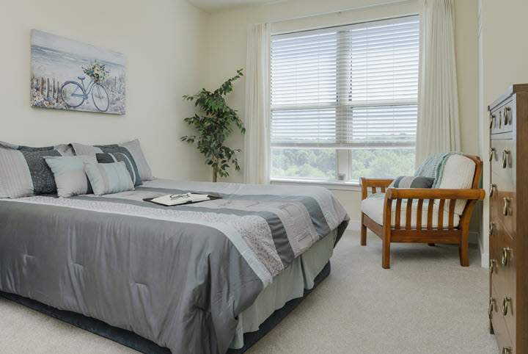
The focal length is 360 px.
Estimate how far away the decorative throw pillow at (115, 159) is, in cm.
302.3
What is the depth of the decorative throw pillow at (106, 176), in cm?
264.6
